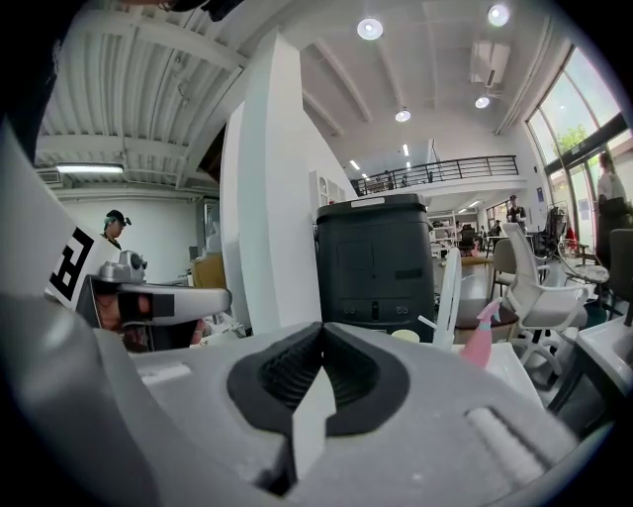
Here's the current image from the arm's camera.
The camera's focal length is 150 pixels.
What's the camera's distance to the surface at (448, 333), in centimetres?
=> 28.7 cm
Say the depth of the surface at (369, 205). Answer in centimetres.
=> 54.5 cm
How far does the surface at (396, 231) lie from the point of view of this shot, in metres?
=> 0.568 m
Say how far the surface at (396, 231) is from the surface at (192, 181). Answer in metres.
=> 3.231 m
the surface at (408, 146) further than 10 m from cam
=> no
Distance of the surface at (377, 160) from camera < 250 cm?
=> no
